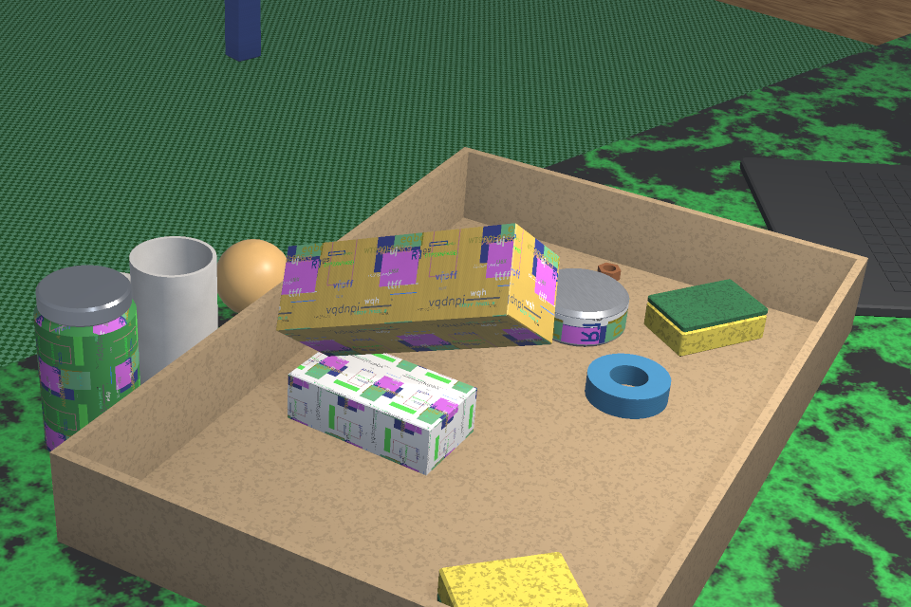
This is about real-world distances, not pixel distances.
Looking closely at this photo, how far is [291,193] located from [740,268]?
5.473 ft

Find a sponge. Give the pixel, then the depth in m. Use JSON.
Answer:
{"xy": [705, 317], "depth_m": 1.257}

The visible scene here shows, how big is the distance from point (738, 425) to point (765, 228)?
1.225 feet

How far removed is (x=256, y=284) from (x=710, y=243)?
0.42 m

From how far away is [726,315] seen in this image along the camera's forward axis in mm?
1262

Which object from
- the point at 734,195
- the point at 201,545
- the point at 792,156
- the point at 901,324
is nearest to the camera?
the point at 201,545

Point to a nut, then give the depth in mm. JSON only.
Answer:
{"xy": [610, 270], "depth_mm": 1374}

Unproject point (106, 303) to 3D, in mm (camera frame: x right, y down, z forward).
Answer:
(-242, 0, 1013)

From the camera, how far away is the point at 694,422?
117.2cm

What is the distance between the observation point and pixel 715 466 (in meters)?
1.12

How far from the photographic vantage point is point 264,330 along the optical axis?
3.802ft

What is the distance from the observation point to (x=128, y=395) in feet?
3.37

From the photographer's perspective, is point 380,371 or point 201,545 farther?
point 380,371

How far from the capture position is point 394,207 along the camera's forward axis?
130.8 cm

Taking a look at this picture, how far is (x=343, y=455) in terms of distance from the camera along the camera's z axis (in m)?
1.10

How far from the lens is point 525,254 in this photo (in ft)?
3.33

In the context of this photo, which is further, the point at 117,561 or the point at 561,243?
the point at 561,243

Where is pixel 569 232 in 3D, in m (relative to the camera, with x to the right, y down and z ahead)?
(0.110, -0.068, 1.408)

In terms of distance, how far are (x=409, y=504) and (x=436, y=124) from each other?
224.0cm
